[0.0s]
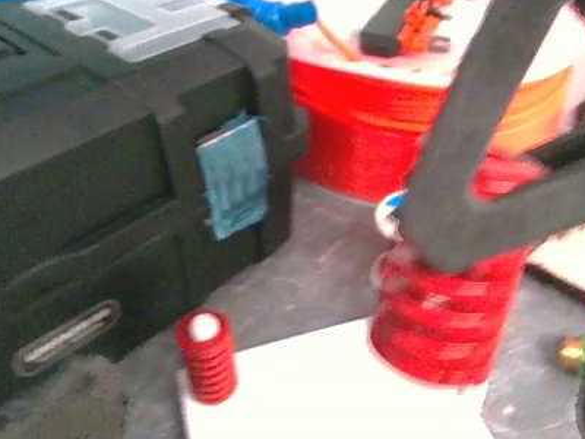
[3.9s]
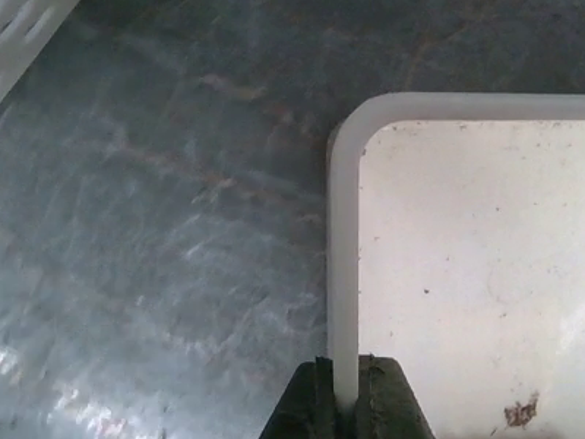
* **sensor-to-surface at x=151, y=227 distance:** 139 mm
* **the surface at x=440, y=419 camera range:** 158 mm
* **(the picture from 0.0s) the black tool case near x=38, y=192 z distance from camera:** 282 mm
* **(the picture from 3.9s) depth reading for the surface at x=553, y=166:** 144 mm
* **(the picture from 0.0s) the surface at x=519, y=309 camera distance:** 412 mm
